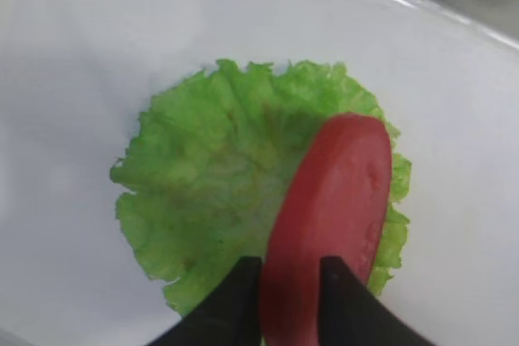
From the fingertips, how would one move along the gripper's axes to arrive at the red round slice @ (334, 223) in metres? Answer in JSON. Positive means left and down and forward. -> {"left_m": -0.013, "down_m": -0.020, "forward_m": 0.019}
